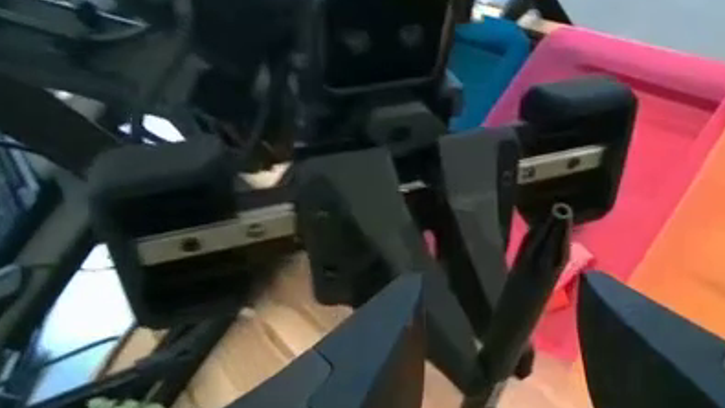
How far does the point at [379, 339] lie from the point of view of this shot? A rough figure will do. 8 cm
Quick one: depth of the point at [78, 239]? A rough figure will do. 100 cm
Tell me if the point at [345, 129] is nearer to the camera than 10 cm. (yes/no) No
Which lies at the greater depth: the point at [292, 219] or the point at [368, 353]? The point at [292, 219]
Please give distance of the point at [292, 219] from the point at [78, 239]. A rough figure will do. 89 cm
